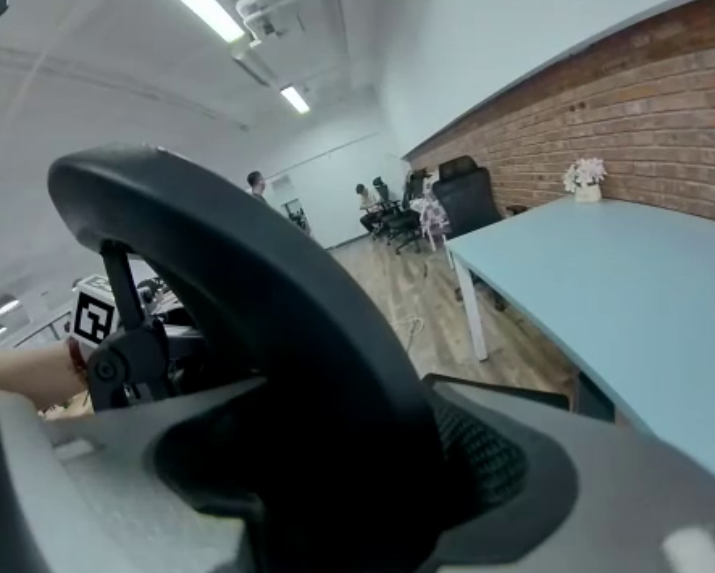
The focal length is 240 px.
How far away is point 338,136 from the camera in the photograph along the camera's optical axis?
4.691 meters

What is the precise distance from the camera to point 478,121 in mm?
1612

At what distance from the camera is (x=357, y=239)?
221.91 inches

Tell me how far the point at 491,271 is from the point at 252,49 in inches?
109.76

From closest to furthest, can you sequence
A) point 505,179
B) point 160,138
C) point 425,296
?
point 505,179
point 425,296
point 160,138

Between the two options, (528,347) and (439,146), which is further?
(439,146)

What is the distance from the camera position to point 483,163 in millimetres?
1874

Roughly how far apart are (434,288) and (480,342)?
3.622 feet

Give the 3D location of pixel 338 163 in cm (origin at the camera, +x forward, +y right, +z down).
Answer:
(493.7, -44.1, -270.8)

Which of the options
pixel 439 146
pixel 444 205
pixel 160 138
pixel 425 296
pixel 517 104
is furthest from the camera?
pixel 160 138

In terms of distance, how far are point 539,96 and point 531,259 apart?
102.9cm

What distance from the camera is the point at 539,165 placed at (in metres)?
1.174

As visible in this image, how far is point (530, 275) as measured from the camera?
63.1 centimetres

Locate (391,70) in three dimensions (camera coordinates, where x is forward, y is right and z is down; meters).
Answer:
(2.562, 0.460, -2.961)

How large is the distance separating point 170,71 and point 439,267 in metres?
4.161

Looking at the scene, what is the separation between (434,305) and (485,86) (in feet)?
5.733

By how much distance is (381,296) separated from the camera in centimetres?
267.6

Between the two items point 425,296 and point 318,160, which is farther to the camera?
point 318,160

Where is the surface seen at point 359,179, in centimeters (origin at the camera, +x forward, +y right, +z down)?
(506.3, 3.0, -236.7)

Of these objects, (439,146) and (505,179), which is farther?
(439,146)

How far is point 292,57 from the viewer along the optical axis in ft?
8.032

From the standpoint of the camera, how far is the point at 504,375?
4.011ft

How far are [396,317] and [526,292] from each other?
165.1 cm
